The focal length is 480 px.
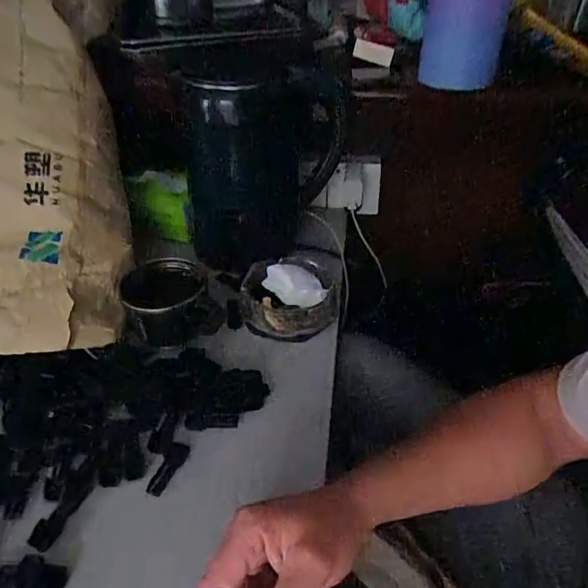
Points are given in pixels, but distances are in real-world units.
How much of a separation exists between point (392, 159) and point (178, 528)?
57.7cm

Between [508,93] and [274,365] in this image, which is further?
[508,93]

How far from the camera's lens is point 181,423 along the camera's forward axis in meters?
0.463

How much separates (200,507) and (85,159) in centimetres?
42.8

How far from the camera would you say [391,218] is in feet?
2.657

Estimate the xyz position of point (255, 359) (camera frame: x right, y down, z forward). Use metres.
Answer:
(-0.041, 0.071, 0.517)

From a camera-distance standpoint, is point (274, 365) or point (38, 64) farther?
point (38, 64)

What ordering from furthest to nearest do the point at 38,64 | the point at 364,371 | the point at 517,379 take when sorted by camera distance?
the point at 38,64 → the point at 364,371 → the point at 517,379

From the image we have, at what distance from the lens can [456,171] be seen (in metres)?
0.777

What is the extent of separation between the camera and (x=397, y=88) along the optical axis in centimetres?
60.7

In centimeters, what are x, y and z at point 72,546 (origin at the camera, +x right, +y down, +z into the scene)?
(-17.6, 20.0, 37.9)

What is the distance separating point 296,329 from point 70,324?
0.818 ft

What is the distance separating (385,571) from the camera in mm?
493

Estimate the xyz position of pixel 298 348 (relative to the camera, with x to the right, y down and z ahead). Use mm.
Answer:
(5, 61, 536)

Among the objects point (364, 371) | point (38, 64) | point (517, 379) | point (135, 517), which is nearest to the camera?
point (135, 517)

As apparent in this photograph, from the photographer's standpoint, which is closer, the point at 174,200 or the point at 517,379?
the point at 517,379

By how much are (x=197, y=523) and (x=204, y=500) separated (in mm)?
20

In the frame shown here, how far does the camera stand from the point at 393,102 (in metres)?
0.632

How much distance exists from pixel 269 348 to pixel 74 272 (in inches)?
9.70

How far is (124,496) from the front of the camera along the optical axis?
0.411 meters

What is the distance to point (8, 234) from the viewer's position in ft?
1.796

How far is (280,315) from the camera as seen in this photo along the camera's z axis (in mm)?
538

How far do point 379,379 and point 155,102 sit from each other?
24.06 inches
